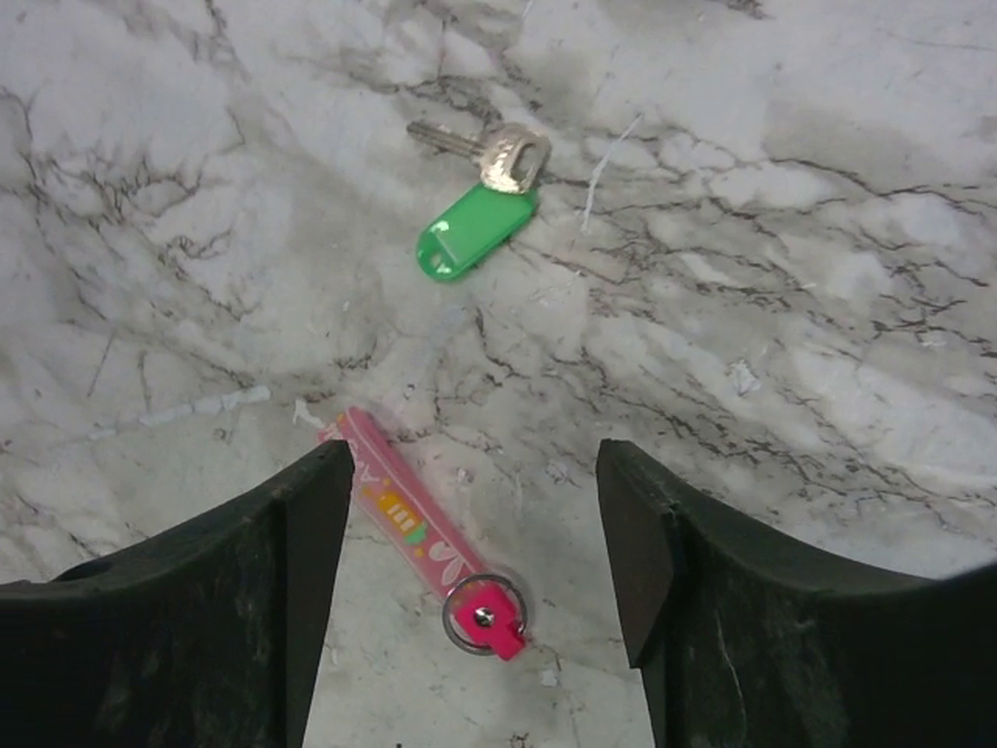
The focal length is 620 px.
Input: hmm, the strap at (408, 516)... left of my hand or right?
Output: Left
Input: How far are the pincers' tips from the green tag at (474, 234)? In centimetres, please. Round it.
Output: 9 centimetres
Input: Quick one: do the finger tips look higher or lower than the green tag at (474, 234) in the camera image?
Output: Lower
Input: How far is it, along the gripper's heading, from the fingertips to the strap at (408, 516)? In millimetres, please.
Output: 18 millimetres
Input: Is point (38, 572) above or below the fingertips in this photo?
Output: Below
